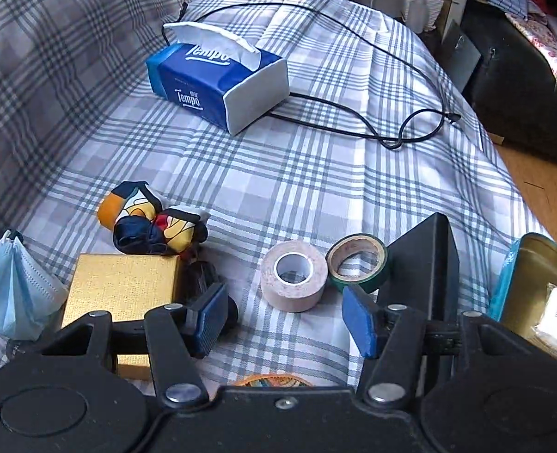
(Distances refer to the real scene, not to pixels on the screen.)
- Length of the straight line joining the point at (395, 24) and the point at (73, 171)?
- 67.2cm
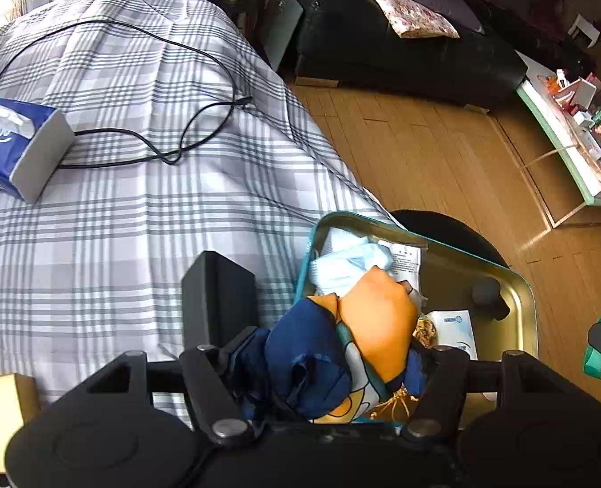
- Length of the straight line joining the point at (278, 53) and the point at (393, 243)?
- 88.7cm
